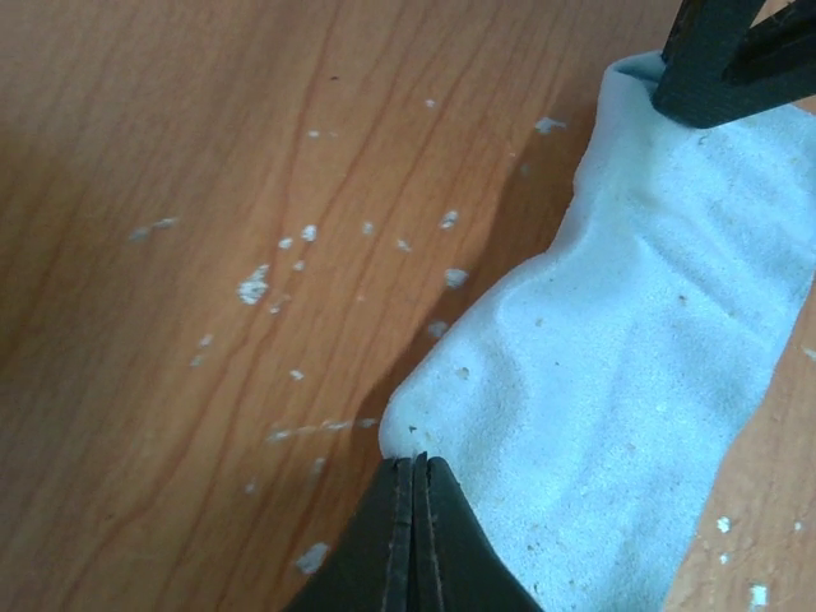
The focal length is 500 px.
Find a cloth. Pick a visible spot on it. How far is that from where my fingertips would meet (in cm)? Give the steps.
Where the fingertips would meet: pixel (410, 490), depth: about 9.5 cm
Cloth: pixel (584, 400), depth: about 10.1 cm
Ahead = object depth - fingertip depth = 10.1 - 9.5 = 0.6 cm
Right of the fingertips: about 3.5 cm
Down from the fingertips: about -1.6 cm
Straight-line distance = sqrt(ahead^2 + right^2 + down^2) = sqrt(0.6^2 + 3.5^2 + (-1.6)^2) = 3.9 cm
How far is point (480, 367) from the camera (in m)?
0.101
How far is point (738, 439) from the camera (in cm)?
10.9
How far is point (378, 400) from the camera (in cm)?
10.4
